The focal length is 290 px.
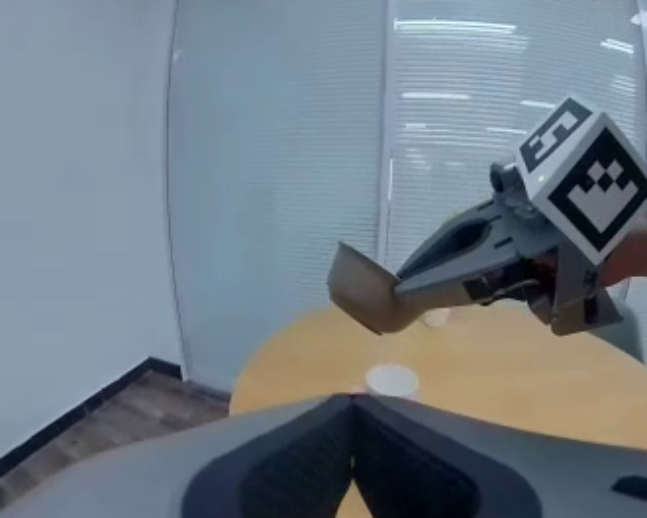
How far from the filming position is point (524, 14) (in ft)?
2.607

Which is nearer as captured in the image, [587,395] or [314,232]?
[587,395]

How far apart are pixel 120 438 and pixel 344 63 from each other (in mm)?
1947

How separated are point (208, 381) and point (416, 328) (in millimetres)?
1353

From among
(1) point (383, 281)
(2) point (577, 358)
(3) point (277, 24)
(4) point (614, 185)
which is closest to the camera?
(4) point (614, 185)

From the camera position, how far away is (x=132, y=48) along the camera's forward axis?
119.1 cm

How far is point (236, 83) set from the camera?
46.83 inches

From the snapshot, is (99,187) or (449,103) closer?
(449,103)

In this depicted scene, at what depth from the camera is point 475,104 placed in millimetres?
950

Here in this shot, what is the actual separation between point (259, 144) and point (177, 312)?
40.35 inches

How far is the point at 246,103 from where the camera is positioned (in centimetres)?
119.8

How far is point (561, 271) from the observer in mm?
150

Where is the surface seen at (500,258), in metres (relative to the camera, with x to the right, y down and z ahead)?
(0.113, 0.000, 0.169)

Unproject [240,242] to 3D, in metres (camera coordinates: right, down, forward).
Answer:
(-0.389, -0.077, 1.352)

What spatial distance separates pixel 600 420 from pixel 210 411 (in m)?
1.601

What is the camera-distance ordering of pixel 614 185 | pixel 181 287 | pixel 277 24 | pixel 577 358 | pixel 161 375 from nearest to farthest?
pixel 614 185 → pixel 577 358 → pixel 277 24 → pixel 181 287 → pixel 161 375

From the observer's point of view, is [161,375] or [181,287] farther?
[161,375]

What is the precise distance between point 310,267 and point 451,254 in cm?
106.1

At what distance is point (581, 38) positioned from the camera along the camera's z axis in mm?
742

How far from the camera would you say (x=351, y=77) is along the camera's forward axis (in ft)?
3.453

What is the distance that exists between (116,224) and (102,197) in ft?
0.502

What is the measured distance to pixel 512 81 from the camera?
88.4 cm

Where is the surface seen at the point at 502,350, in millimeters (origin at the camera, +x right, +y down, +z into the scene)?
(455, 238, 659)
